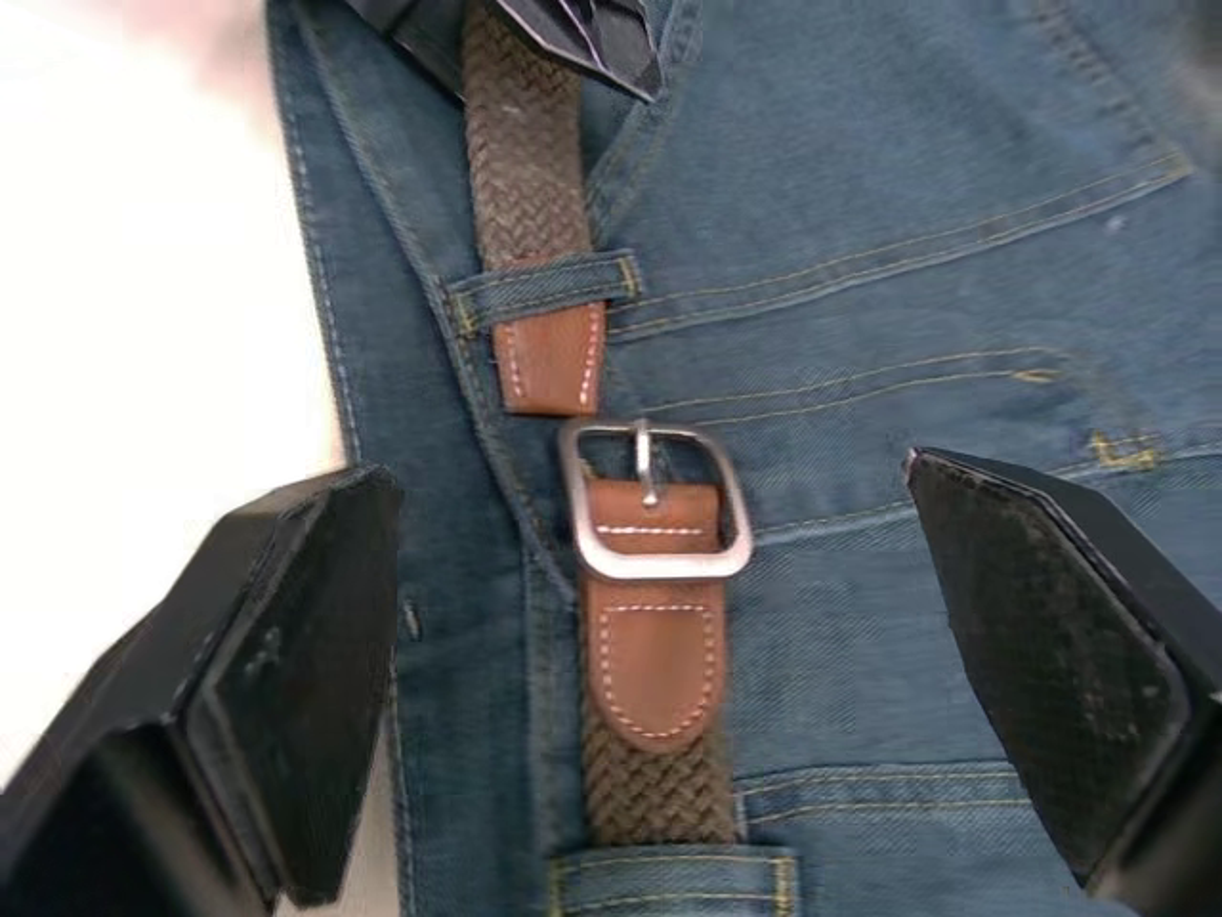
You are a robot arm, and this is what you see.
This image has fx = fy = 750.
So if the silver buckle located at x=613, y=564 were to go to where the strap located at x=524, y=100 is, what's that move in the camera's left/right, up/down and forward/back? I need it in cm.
2.2 cm left, then 10.8 cm up, then 4.3 cm forward

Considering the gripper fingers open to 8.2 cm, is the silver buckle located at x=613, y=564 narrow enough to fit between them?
Yes

